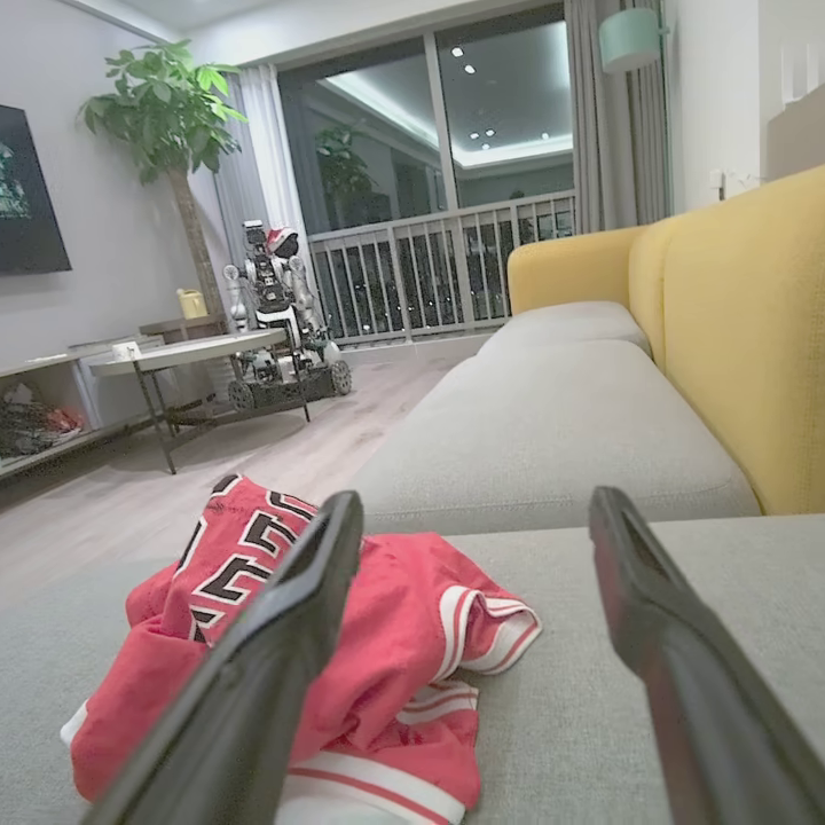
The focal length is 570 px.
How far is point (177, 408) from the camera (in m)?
3.11
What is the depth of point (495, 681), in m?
0.33
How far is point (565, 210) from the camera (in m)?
3.82
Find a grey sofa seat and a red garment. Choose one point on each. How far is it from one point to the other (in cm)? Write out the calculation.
Grey sofa seat: pixel (560, 419), depth ~ 88.4 cm
Red garment: pixel (433, 620), depth ~ 29.2 cm
Offset in the image plane ~ 21.8 cm
Depth offset = 88.4 - 29.2 = 59.2 cm
Straight-line distance = sqrt(offset in the image plane**2 + depth offset**2) = sqrt(21.8**2 + 59.2**2) = 63.1 cm
